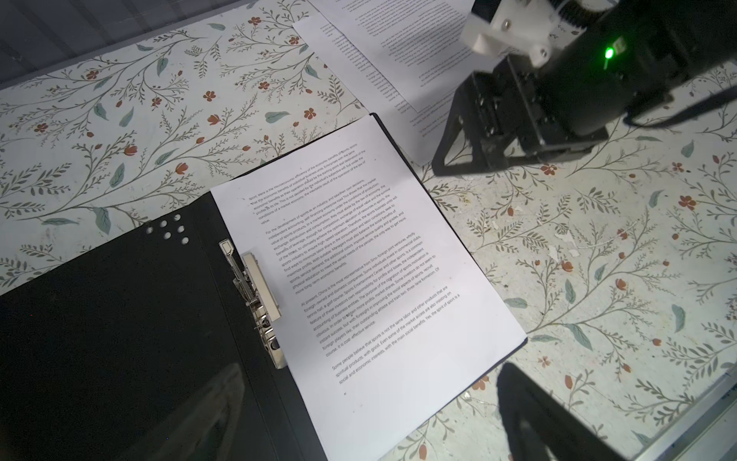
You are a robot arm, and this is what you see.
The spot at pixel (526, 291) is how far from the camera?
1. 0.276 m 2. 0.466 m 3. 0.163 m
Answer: 1. 0.276 m
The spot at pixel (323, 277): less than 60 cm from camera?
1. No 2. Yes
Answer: 2. Yes
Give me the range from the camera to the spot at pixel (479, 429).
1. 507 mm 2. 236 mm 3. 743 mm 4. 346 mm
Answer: 2. 236 mm
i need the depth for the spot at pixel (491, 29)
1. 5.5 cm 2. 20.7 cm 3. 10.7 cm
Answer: 2. 20.7 cm
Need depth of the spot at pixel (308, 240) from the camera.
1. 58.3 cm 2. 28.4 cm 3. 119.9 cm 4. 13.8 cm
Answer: 2. 28.4 cm
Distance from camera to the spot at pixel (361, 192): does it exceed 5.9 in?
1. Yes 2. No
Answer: 1. Yes
